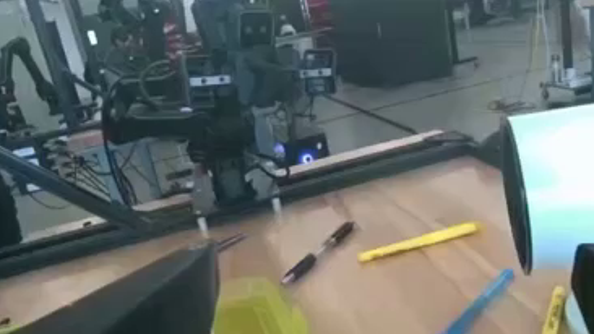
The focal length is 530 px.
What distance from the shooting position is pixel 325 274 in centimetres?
54.1

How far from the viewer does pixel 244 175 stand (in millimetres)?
784

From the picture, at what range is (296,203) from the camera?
78.5cm

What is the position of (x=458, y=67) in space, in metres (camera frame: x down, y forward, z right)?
(-0.860, 4.448, 1.398)

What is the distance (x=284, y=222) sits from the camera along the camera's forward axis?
718 millimetres

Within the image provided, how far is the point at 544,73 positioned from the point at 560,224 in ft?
13.154

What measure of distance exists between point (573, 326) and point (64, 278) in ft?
1.972

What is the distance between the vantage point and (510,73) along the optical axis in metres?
4.158

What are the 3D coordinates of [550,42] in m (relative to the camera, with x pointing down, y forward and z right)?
(-0.939, 3.829, 1.920)

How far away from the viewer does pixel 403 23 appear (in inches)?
175.95

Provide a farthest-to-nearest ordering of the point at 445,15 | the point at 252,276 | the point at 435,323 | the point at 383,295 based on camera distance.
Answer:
1. the point at 445,15
2. the point at 252,276
3. the point at 383,295
4. the point at 435,323

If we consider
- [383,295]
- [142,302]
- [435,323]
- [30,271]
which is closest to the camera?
[142,302]

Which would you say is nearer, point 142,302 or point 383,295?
point 142,302

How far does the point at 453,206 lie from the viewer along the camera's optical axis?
64.2cm

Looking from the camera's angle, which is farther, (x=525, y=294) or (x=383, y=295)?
(x=383, y=295)

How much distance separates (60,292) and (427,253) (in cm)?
43.9

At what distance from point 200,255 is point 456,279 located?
1.363 ft

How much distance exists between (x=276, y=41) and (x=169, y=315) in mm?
578

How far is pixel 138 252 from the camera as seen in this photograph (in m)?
0.729

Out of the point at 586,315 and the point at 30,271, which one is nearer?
the point at 586,315

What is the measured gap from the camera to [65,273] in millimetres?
707

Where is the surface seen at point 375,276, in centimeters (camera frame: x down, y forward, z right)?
(10.9, 51.3, 7.9)

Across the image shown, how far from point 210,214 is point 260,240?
136 millimetres
